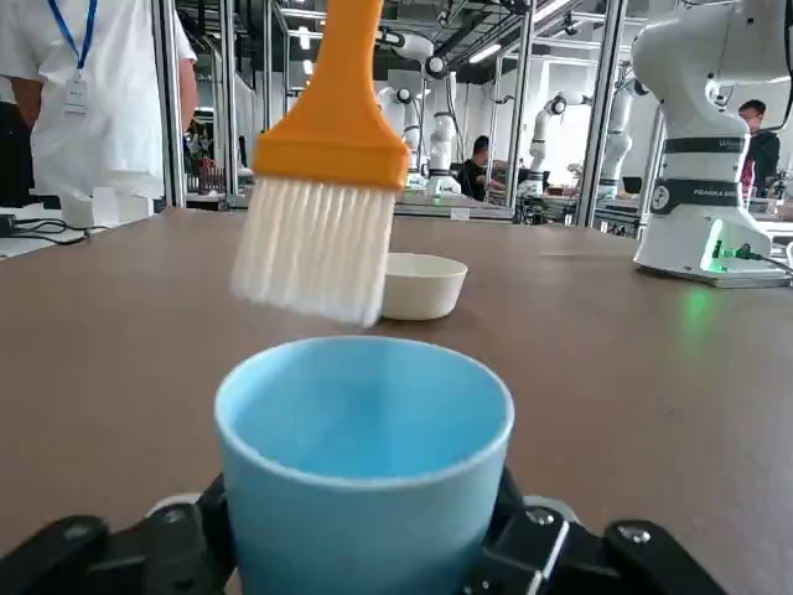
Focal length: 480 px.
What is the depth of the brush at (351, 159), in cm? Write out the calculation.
True span ≈ 5.0 cm
Edge pixels: (258, 141), (406, 170)
Span in pixels = sqrt((406 - 258)^2 + (170 - 141)^2) = 151 px
Distance = focal length * true span / span in pixels = 480 * 5.0 / 151 = 15.9 cm
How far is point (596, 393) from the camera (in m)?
0.325
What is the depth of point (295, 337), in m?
0.397
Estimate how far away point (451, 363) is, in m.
0.141
